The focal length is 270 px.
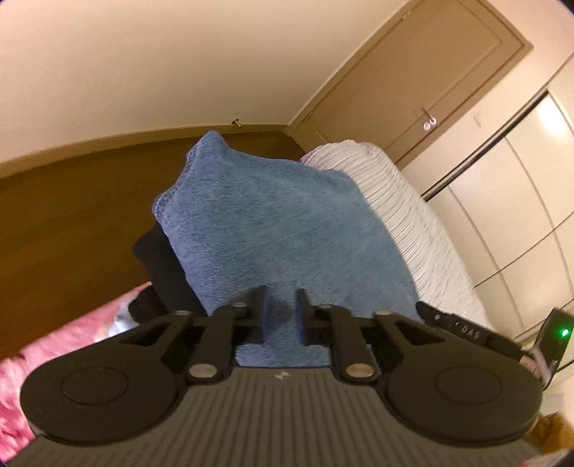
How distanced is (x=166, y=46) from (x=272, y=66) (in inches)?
32.27

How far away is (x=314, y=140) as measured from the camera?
2.307m

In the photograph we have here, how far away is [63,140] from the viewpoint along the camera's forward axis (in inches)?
34.30

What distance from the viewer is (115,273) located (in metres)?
0.890

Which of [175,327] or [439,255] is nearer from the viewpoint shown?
[175,327]

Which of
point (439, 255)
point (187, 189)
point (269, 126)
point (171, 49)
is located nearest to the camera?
point (187, 189)

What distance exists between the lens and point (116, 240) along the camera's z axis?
3.138 feet

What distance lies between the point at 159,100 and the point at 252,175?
128.4cm

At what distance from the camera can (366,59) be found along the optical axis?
5.622 ft

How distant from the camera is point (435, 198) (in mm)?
1718

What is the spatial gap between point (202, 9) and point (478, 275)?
2421 millimetres

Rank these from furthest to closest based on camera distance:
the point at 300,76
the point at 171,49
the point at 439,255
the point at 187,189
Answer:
the point at 300,76, the point at 171,49, the point at 439,255, the point at 187,189

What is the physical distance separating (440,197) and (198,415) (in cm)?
202.6

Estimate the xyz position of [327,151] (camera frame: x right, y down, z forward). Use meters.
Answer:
(0.153, -0.275, 0.912)

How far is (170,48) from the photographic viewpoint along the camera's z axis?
91.8cm

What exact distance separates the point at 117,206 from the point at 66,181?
11.46 inches

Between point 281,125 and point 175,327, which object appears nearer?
point 175,327

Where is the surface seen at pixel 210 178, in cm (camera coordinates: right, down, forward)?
(-5.6, -3.9, 19.8)

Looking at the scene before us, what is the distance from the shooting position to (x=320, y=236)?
0.231m

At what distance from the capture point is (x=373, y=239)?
285 millimetres

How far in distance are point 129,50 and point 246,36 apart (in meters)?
0.641

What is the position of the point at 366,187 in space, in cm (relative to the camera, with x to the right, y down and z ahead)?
(23.4, -11.8, 72.4)

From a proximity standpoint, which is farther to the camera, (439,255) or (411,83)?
(411,83)
